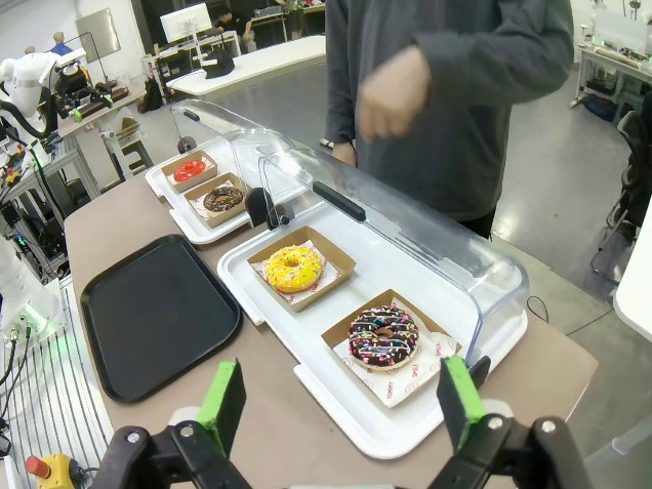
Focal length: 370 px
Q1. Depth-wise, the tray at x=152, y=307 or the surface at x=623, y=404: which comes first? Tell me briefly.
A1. The tray at x=152, y=307.

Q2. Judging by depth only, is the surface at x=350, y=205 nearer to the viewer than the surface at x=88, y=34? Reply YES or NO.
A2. YES.

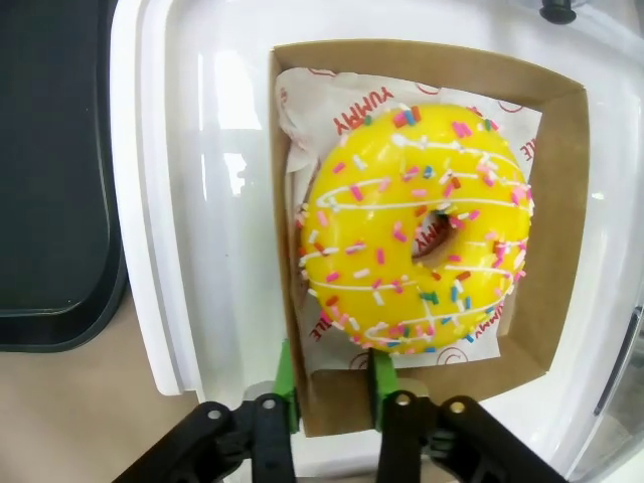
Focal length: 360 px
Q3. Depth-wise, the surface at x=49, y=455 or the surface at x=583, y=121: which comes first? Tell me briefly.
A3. The surface at x=583, y=121.

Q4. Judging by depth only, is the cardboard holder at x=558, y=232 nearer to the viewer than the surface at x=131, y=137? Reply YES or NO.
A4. NO.

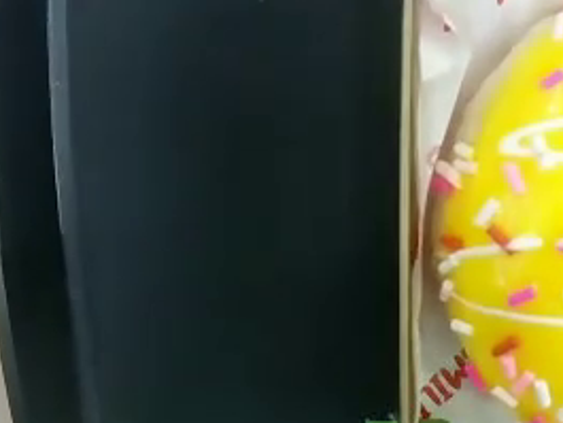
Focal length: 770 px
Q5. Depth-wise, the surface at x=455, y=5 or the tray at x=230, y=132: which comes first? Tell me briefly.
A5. The surface at x=455, y=5.

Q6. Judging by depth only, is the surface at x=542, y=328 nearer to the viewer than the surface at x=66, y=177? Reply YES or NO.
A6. YES.

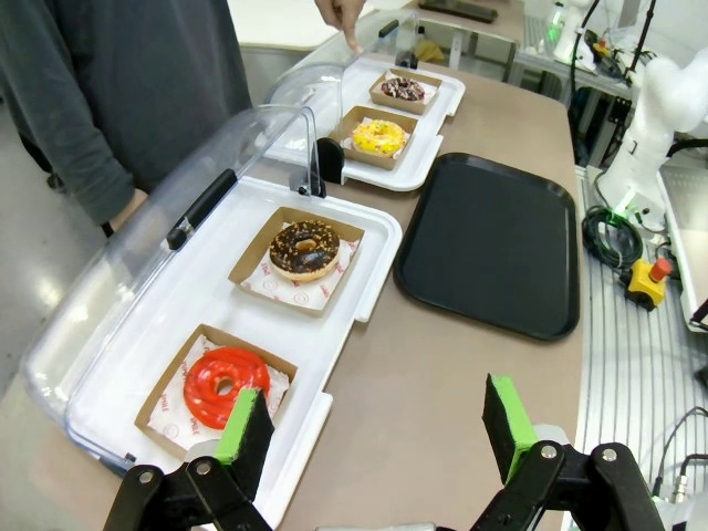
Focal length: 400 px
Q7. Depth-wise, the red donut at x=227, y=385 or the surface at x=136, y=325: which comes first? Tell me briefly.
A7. The red donut at x=227, y=385.

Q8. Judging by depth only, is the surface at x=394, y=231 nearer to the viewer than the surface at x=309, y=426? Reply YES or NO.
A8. NO.

